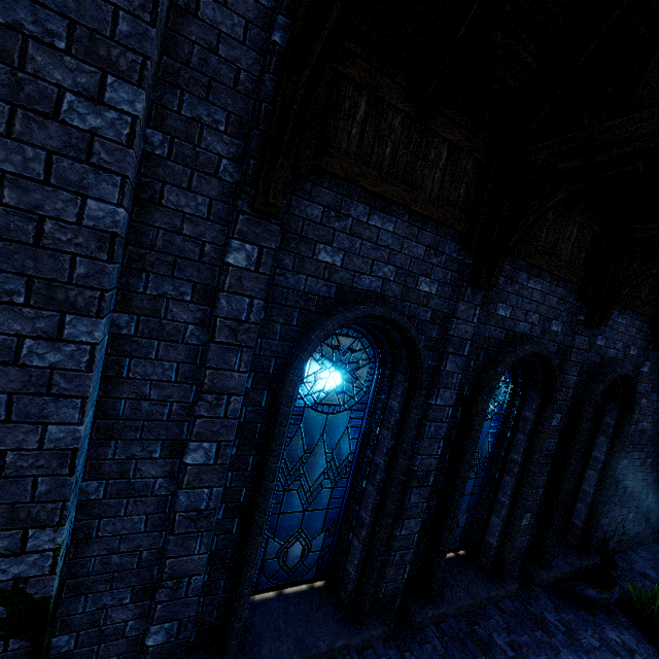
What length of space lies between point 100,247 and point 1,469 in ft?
5.26

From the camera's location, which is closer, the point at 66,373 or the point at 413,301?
the point at 66,373

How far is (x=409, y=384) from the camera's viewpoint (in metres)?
4.21

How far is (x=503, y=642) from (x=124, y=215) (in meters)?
7.79

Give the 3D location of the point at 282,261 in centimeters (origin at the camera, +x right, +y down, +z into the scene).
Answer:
(-47, -68, 329)

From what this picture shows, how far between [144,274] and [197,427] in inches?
58.1

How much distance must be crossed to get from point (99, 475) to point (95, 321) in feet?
5.02

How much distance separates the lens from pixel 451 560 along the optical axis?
19.3 ft

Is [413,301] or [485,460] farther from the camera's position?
[485,460]

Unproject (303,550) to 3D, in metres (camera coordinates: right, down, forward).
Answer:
(-0.36, 3.03, 4.52)

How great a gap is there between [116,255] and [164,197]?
2.31ft

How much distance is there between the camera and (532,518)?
245 inches

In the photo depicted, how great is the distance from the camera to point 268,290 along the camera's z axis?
129 inches

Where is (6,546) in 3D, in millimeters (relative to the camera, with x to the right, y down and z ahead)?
(-2222, 1492, 2268)

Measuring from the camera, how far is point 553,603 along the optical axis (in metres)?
6.37

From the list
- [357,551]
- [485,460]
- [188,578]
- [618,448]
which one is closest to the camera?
[188,578]

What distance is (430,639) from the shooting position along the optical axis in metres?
5.04

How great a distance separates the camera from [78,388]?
2.29 m

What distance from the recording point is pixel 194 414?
10.2ft

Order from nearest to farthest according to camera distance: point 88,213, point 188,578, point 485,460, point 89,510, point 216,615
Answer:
point 88,213, point 89,510, point 188,578, point 216,615, point 485,460

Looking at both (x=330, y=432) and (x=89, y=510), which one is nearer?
(x=89, y=510)

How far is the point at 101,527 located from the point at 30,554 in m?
0.67

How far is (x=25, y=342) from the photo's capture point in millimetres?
2119
